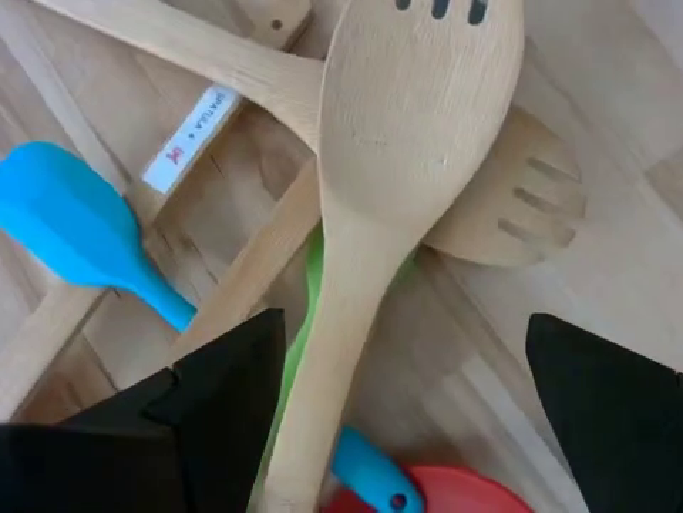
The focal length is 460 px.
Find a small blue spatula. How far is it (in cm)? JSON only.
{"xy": [73, 230], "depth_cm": 16.7}
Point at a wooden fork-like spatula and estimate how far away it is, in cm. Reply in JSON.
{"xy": [528, 207], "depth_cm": 15.5}
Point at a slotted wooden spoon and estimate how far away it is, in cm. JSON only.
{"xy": [407, 143], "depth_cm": 14.8}
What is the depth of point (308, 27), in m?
0.191
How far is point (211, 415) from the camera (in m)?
0.067
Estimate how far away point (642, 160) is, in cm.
18.1
